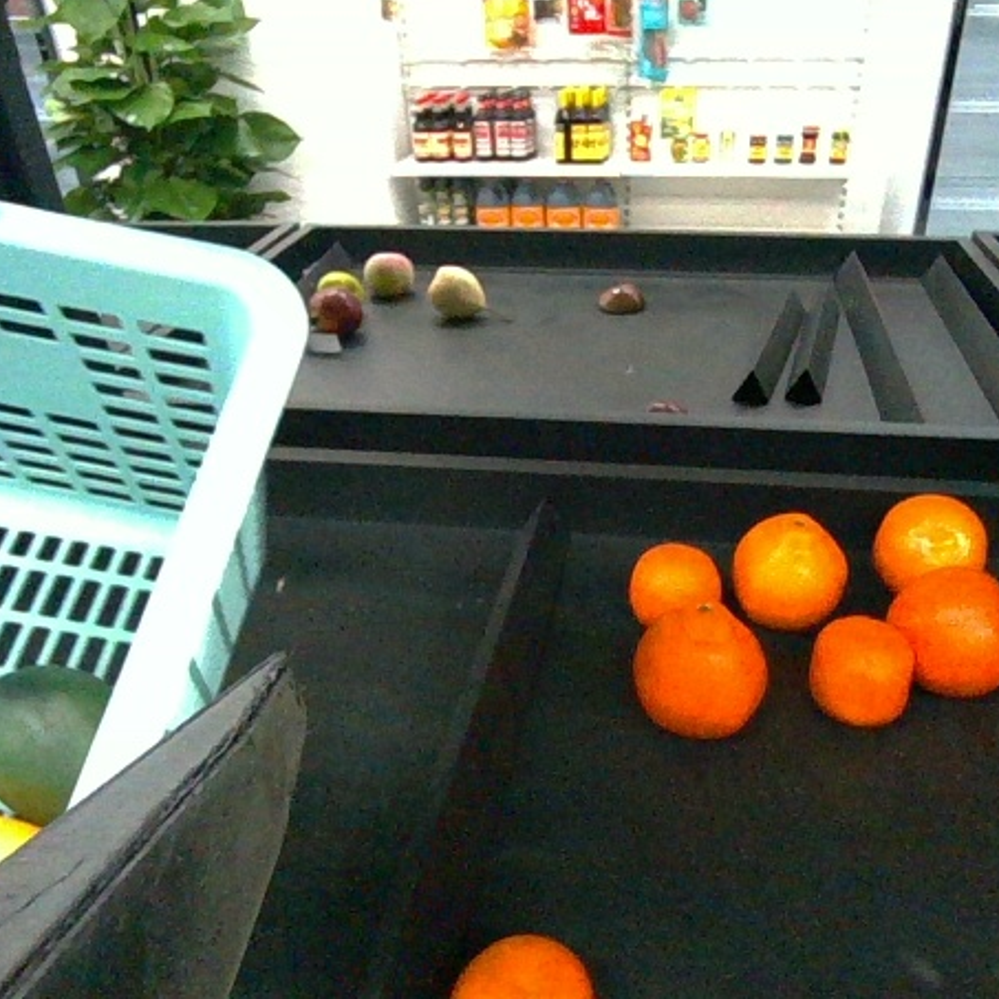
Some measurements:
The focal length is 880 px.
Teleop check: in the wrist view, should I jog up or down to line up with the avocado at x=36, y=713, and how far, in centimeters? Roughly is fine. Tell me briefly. Roughly 18 cm down.
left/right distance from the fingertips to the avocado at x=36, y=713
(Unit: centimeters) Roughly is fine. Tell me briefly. It comes to 22 cm left.
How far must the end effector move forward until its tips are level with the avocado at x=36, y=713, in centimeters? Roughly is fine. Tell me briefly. Approx. 18 cm.
